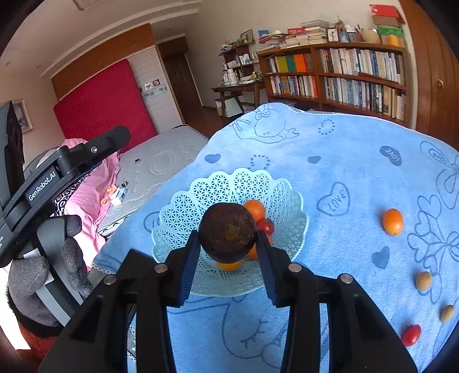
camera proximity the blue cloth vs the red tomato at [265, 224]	the red tomato
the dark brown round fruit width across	4.0 cm
